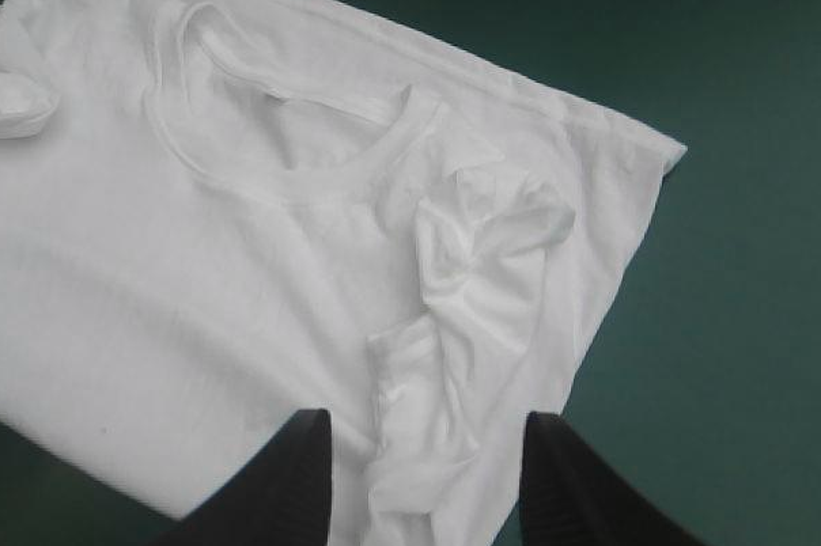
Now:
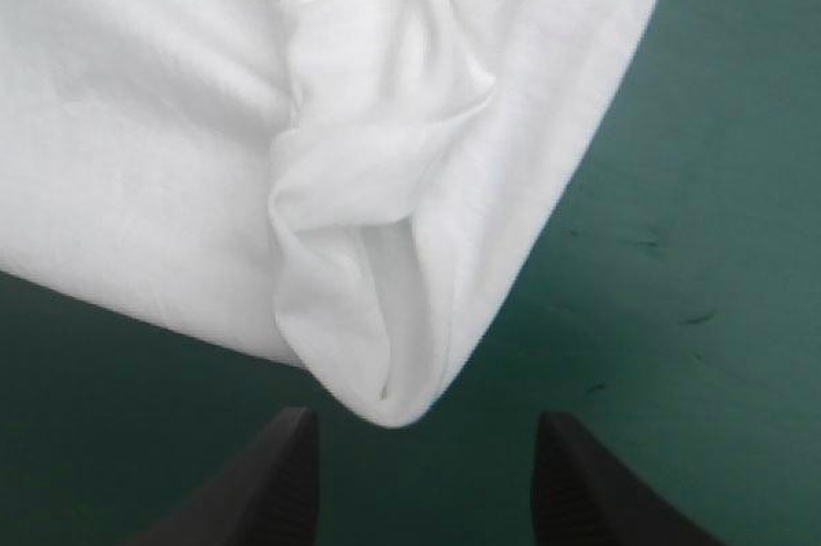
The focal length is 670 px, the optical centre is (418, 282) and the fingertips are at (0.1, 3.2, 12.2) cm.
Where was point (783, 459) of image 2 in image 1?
out of view
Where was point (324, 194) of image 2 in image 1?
[394, 494]
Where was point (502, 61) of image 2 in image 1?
[483, 437]
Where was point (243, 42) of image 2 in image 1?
[354, 415]
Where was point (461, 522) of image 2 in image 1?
out of view
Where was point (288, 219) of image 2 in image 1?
[376, 504]
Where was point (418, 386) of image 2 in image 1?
out of view
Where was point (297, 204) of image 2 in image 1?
[381, 497]
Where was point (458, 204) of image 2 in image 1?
[456, 509]
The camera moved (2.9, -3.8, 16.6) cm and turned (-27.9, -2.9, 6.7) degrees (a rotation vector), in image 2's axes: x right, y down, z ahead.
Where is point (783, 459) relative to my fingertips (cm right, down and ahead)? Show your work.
In image 1: out of view, so can't triangulate
Depth by eye ≈ 17.3 cm
Right of the camera = (x − centre x) × depth / focal length = (783 − 418) × 17.3 / 670 = 9.4 cm
Down from the camera = (y − centre y) × depth / focal length = (459 − 282) × 17.3 / 670 = 4.6 cm
Offset = (right, down, depth) − fingertips = (9.4, 4.6, 17.3) − (0.1, 3.2, 12.2) = (9.3, 1.4, 5.1) cm
If I closed now, would that point be between the fingertips? no
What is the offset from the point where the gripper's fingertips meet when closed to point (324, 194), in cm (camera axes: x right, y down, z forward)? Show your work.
In image 1: (394, 494)
Lens distortion: small
Corrected for the turn = (394, 494) rotated by (27.9, 2.9, -6.7) degrees = (434, 160)
Shift in x = 434 − 324 = 110 px
Pixels from centre = 434 − 418 = 16 px
Depth = (focal length × move right − pixels from centre × move ahead) / shift = (670 × 2.9 − 16 × 16.6) / 110 = (1943 − 265.6) / 110 = 1677.4 / 110 = 15.2 cm
Right of the camera = (x − centre x) × depth / focal length = (324 − 418) × 15.2 / 670 = -2.1 cm
Down from the camera = (y − centre y) × depth / focal length = (194 − 282) × 15.2 / 670 = -2.0 cm
Offset = (right, down, depth) − fingertips = (-2.1, -2.0, 15.2) − (0.1, 3.2, 12.2) = (-2.2, -5.2, 3.0) cm
If I closed now, would that point be between the fingertips? no
